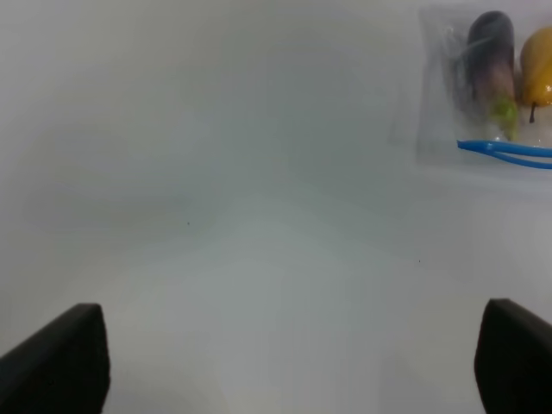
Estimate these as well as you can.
### how far away is the point at <508, 349> from the camera in this shot
(A) 19.5cm
(B) 10.9cm
B

### How far is the point at <531, 161> from where the picture was taken?
(A) 22.2cm
(B) 10.4cm
(C) 47.4cm
C

### I need the actual distance from the point at <388, 144> to the point at <38, 136>, not the on-screen one.
(A) 29.8cm
(B) 18.1cm
(C) 11.0cm
(D) 48.9cm
A

### The point at <475, 323> and the point at <388, 144>: which of them is farther from the lens?
(A) the point at <475, 323>
(B) the point at <388, 144>
B

### Guess how far the point at <281, 248> is from the lens.
(A) 23.9cm
(B) 40.3cm
B

### What depth does the camera see the point at <38, 136> at?
(A) 42.6cm
(B) 21.1cm
(C) 14.9cm
(D) 30.0cm
A

### Estimate the camera's range to the point at <315, 207>.
(A) 42.8cm
(B) 362.4cm
(C) 177.8cm
(D) 87.2cm
A

### Please estimate how far the point at <315, 207> lies from the point at <475, 323>.
(A) 20.9cm
(B) 14.9cm
B

